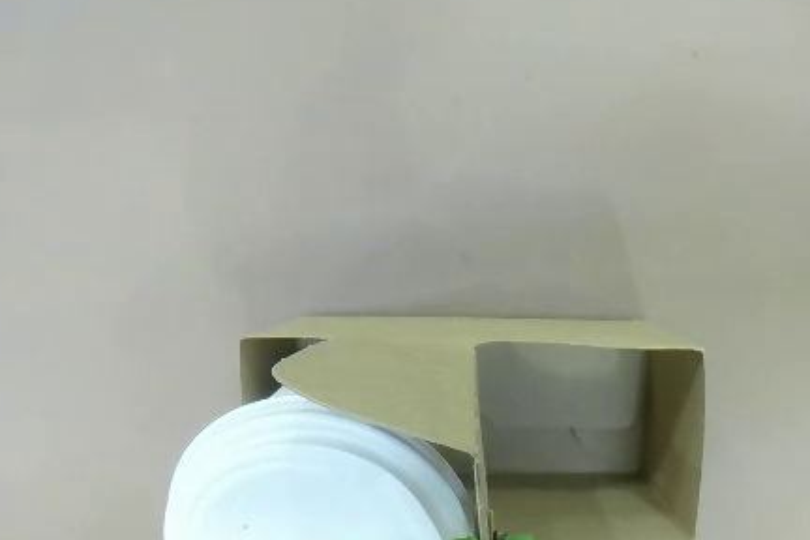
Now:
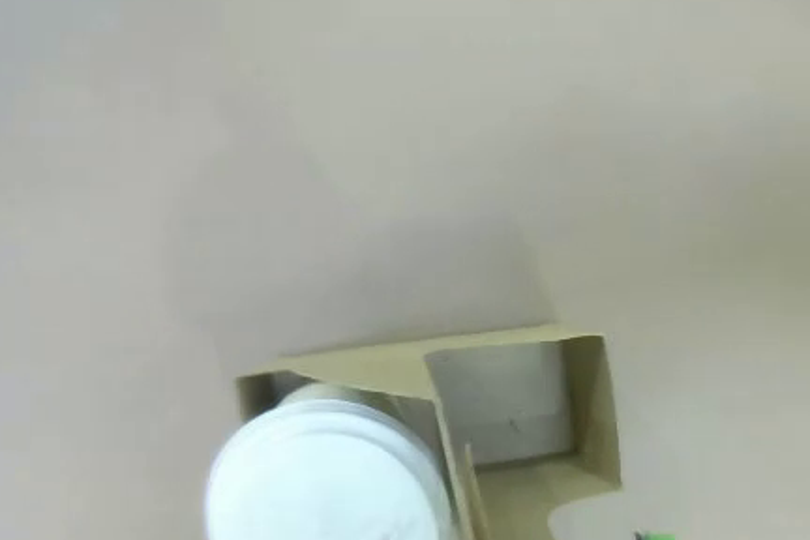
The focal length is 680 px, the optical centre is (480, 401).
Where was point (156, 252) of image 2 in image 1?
[184, 180]
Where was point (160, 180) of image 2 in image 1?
[199, 99]
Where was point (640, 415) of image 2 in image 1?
[723, 445]
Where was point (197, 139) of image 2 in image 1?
[248, 56]
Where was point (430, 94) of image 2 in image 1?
[525, 34]
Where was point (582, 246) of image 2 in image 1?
[684, 236]
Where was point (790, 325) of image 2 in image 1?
out of view
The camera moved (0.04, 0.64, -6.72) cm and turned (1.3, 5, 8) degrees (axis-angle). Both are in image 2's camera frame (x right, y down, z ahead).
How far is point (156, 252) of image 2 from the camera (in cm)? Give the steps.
In image 1: (184, 180)
Lens distortion: too large to triangulate
Depth ≈ 37.5 cm
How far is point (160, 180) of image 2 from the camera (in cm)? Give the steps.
In image 1: (199, 99)
Lens distortion: too large to triangulate
Depth ≈ 36.8 cm
